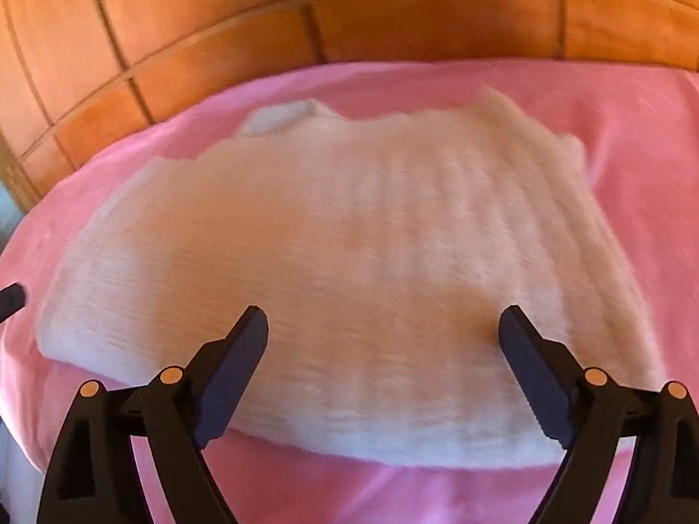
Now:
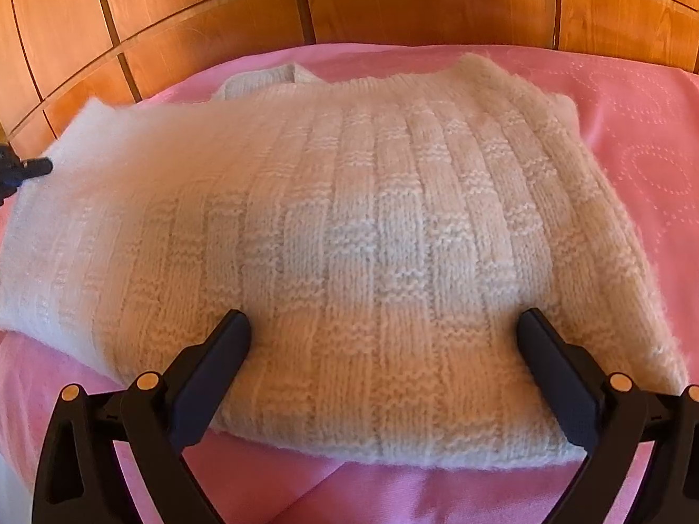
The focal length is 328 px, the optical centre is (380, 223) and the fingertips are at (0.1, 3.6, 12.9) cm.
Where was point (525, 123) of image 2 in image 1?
[540, 173]
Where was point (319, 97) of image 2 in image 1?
[345, 138]
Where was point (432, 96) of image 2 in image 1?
[456, 144]
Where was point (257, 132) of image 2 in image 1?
[290, 175]
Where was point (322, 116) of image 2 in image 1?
[351, 159]
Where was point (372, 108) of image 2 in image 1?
[397, 151]
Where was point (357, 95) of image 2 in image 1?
[381, 136]
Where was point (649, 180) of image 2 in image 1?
[651, 212]
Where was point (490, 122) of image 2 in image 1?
[509, 173]
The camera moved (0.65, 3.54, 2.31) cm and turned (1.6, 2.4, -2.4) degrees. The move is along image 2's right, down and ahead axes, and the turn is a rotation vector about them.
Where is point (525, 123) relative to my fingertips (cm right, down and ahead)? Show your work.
Match in image 1: (540, 173)
Lens distortion: too large to triangulate
Depth ≈ 14.5 cm
Right of the camera ≈ 7.2 cm
Down from the camera ≈ -4.9 cm
Offset = (right, down, depth) − fingertips = (7.2, -4.9, 14.5) − (0.1, 3.6, 12.9) = (7.1, -8.5, 1.6) cm
Between the fingers? no
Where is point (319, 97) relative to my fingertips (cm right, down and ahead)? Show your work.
Match in image 1: (345, 138)
Lens distortion: too large to triangulate
Depth ≈ 19.1 cm
Right of the camera ≈ -3.8 cm
Down from the camera ≈ -7.8 cm
Offset = (right, down, depth) − fingertips = (-3.8, -7.8, 19.1) − (0.1, 3.6, 12.9) = (-3.9, -11.4, 6.2) cm
Between the fingers? no
